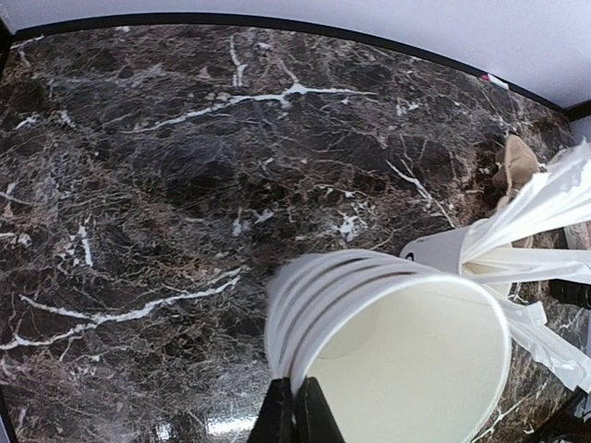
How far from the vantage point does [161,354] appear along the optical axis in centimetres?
26.6

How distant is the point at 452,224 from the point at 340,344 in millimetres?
290

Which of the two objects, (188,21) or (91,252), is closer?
(91,252)

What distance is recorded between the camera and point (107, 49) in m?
0.274

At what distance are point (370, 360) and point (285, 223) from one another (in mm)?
182

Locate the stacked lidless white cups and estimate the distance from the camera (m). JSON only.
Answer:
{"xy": [397, 342], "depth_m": 0.145}

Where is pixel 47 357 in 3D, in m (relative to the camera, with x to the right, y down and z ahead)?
(-0.237, 0.133, 0.230)

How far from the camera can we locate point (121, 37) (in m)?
0.279

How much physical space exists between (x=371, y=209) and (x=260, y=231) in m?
0.127

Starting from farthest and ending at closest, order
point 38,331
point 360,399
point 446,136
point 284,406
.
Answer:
point 446,136
point 38,331
point 360,399
point 284,406

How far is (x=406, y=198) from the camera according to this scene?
0.359 metres

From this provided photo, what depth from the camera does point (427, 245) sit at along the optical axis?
11.86 inches

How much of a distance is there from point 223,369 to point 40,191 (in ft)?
0.829

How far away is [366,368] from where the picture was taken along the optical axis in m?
0.150

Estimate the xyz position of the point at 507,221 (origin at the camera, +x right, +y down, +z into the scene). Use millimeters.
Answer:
(156, 0, 189)

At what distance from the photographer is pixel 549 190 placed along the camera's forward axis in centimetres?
16.4

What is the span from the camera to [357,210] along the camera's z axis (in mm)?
338

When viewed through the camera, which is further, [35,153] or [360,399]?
[35,153]
